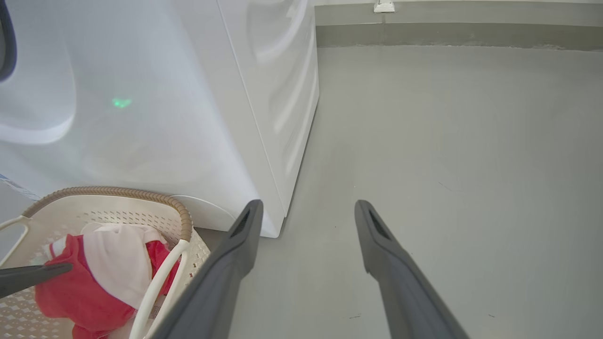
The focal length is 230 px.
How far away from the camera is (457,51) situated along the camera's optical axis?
2.536ft

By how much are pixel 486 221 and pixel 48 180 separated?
0.77 m

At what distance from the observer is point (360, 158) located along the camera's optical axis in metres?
0.53

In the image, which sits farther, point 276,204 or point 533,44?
point 533,44

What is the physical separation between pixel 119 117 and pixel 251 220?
21.5 cm

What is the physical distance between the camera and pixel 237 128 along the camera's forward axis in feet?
0.72

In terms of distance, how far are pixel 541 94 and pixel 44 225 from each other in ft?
3.71

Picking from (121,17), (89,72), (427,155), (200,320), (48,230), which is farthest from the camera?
(427,155)

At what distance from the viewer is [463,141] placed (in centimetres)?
52.2

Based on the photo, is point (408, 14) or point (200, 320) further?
point (408, 14)

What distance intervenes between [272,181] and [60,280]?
30.7 cm

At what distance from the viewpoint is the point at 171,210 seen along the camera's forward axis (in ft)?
1.08

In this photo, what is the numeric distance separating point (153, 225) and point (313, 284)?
28.8 cm

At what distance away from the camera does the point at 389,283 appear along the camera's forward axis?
2.79 inches

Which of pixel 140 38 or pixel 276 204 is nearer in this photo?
pixel 140 38

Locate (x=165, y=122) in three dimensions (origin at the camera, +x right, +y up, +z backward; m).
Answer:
(-0.124, 0.062, -0.211)

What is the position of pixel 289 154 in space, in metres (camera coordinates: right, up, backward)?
(-0.020, 0.063, -0.410)

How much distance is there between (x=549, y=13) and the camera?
0.74m

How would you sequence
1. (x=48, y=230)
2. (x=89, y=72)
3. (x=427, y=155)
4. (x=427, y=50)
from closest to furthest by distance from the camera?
(x=89, y=72) < (x=48, y=230) < (x=427, y=155) < (x=427, y=50)

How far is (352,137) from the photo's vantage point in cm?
57.0

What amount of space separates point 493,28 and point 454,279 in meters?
0.87

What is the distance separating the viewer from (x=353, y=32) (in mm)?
842

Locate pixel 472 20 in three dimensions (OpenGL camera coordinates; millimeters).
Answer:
(576, 567, -740)
